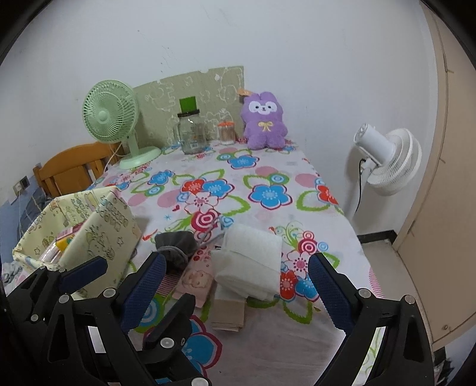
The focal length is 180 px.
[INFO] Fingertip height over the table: 3.5 in.
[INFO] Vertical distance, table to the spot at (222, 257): 2.2 in.
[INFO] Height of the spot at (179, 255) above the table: 1.2 in.
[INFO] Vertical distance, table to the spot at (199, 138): 1.9 in.
